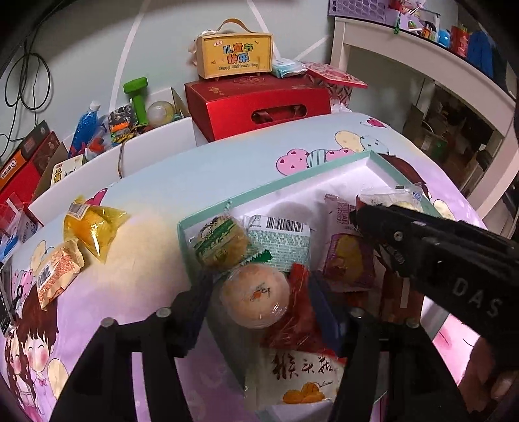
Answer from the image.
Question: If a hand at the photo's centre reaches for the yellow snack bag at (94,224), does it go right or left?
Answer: Left

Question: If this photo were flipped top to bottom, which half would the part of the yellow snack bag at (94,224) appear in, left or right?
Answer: Left

